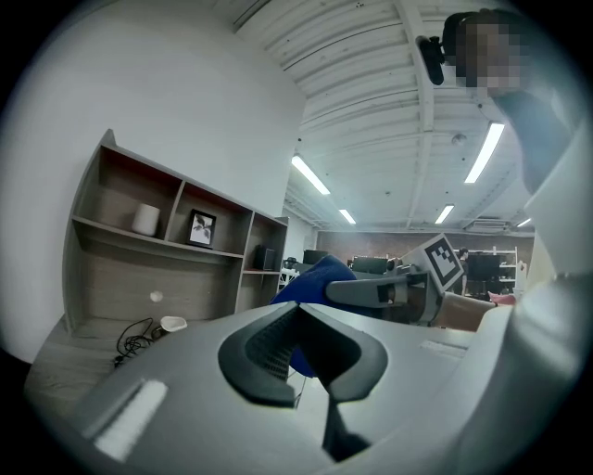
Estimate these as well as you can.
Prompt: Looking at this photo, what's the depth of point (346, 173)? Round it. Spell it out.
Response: Nine feet.

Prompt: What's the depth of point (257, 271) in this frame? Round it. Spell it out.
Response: Two feet.

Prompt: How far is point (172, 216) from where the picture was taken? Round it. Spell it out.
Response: One foot.

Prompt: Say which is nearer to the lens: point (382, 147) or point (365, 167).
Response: Point (382, 147).

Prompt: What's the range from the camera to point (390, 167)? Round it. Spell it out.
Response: Seven feet.

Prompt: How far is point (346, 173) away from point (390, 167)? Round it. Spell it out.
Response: Three feet.

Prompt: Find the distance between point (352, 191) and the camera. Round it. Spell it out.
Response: Eleven feet.

